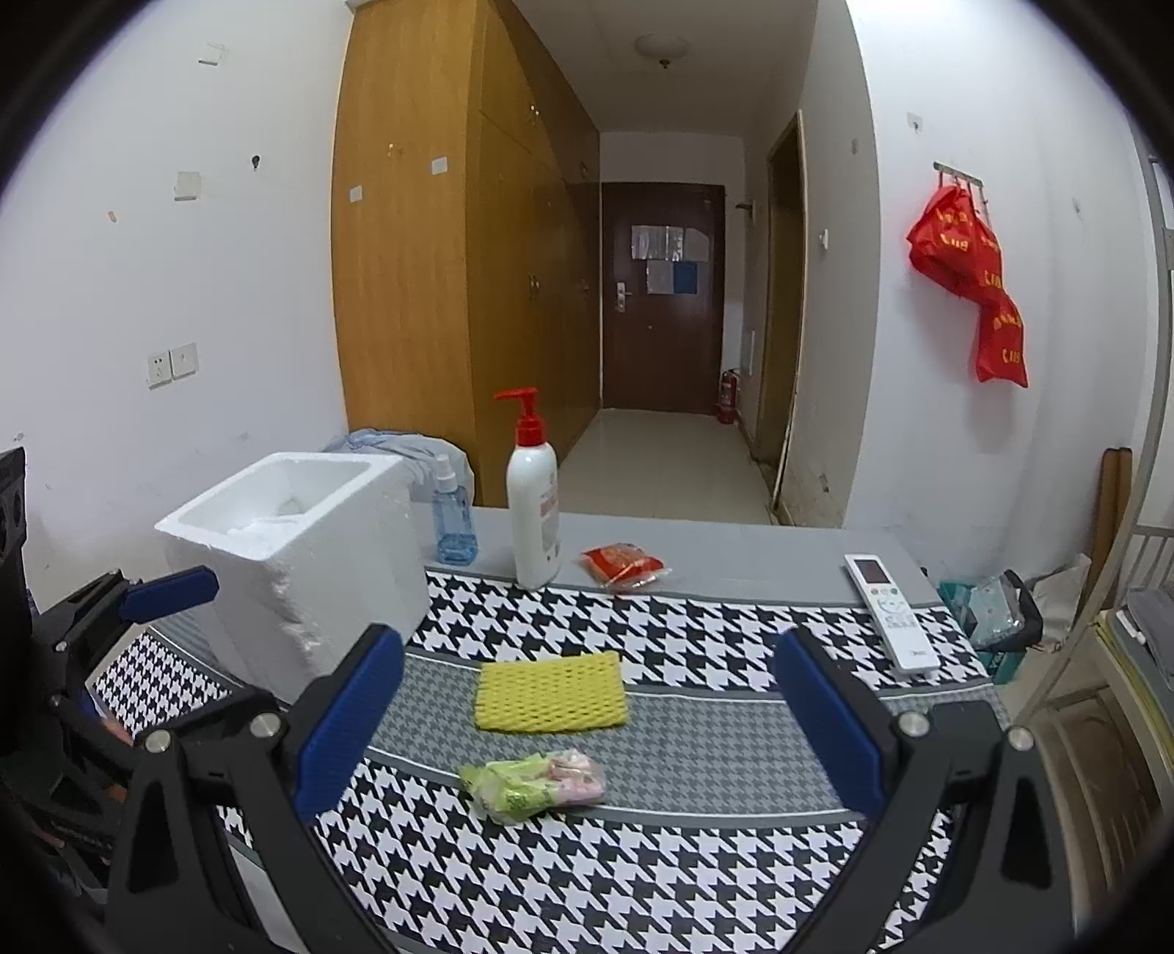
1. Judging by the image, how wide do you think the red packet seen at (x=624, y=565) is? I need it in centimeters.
Close to 7.2 centimeters.
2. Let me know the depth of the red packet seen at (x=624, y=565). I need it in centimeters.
The camera is 45.5 centimeters from the red packet seen at (x=624, y=565).
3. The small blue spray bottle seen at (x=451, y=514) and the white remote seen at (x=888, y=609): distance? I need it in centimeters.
Just about 47.2 centimeters.
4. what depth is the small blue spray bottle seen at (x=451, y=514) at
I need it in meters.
Approximately 0.479 meters.
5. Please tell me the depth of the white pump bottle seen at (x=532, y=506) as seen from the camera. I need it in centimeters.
42.0 centimeters or so.
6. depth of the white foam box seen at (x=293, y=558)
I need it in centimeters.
The white foam box seen at (x=293, y=558) sits about 23.8 centimeters away.
